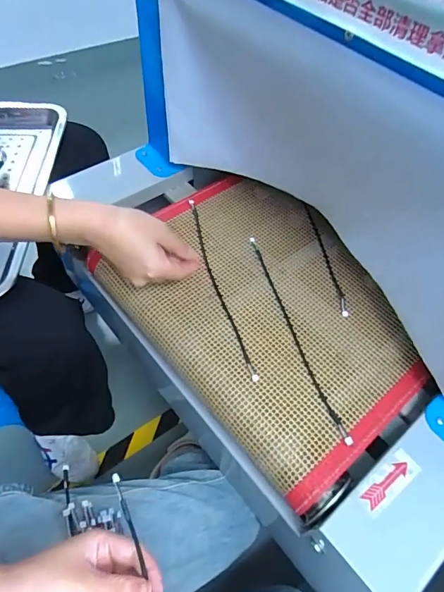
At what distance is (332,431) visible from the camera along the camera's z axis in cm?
41.4

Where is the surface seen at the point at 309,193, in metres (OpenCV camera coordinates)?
(0.112, -0.132, 0.527)

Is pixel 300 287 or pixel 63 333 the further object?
pixel 63 333

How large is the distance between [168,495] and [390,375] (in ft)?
0.975

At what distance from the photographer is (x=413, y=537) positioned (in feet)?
1.163

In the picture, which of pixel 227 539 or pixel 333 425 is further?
pixel 227 539

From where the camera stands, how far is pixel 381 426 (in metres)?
0.426

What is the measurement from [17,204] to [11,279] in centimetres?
12.0

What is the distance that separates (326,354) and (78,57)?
1.811 meters

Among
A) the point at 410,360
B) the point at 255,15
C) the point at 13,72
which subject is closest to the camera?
the point at 255,15

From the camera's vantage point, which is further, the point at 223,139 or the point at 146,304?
the point at 223,139

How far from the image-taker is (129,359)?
3.477ft

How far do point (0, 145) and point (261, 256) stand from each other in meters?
0.444

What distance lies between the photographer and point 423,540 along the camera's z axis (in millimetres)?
354

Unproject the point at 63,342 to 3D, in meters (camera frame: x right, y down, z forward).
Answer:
(-0.225, 0.065, 0.578)

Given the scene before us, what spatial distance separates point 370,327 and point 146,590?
1.160ft

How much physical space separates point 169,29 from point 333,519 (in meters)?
0.562

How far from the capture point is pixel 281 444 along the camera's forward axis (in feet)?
1.335

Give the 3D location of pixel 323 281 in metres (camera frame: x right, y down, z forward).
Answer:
(0.132, -0.019, 0.529)

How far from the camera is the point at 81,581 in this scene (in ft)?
0.950

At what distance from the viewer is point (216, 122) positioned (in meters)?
0.569

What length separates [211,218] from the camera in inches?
22.78

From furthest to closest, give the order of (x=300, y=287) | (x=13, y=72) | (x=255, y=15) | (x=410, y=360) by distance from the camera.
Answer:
(x=13, y=72) > (x=300, y=287) > (x=410, y=360) > (x=255, y=15)
